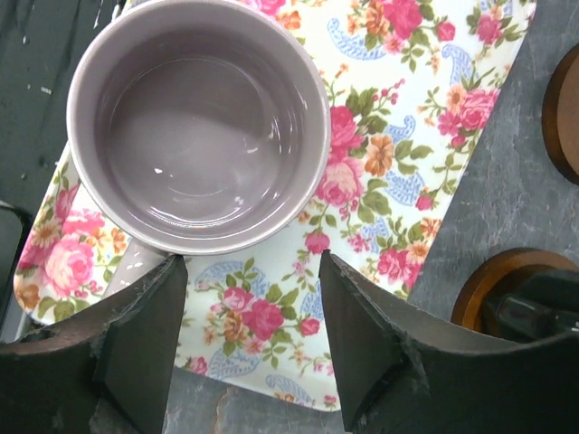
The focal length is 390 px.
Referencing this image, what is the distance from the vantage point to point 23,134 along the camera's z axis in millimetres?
191

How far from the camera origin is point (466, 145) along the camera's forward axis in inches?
9.93

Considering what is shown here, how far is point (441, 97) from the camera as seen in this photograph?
256 millimetres

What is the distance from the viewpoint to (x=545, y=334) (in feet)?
0.580

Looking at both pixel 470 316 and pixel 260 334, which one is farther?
pixel 470 316

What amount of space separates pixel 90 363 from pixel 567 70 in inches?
12.76

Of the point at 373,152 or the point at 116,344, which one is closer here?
the point at 116,344

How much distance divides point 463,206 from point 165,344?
22.9cm

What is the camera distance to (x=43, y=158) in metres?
0.196

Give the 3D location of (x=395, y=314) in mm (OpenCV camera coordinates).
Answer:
(24, 22, 90)

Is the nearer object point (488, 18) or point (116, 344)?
point (116, 344)

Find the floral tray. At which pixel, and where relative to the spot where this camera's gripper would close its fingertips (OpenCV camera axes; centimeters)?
(419,136), offset (9.6, -6.8, 10.6)

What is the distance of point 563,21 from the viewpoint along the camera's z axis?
0.279m

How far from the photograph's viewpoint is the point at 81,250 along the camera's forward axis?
204 mm

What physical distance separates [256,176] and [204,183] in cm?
2.1

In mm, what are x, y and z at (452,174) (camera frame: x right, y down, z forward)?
(101, -26, 252)

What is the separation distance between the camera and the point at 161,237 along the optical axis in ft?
0.427

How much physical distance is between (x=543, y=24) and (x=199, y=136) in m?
0.257
